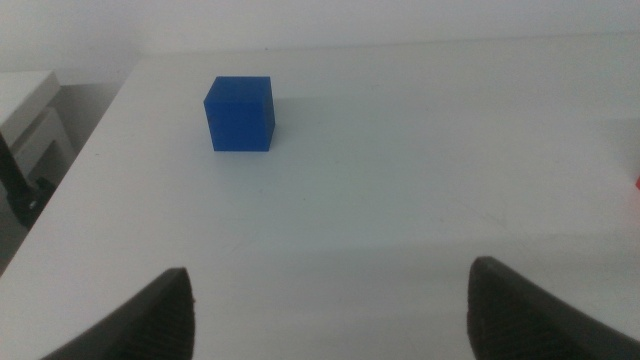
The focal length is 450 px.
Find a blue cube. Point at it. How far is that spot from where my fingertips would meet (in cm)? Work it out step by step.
Where the fingertips would meet: at (334, 298), depth ≈ 11.9 cm
Blue cube: at (241, 112), depth ≈ 37.0 cm
Forward = object depth - fingertip depth = 37.0 - 11.9 = 25.1 cm
Right of the fingertips ≈ -6.8 cm
Down from the fingertips ≈ -8.6 cm
Distance = sqrt(forward^2 + right^2 + down^2) = sqrt(25.1^2 + (-6.8)^2 + (-8.6)^2) = 27.4 cm
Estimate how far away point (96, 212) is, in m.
0.341
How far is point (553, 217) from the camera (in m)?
0.319
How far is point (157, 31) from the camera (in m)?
0.580
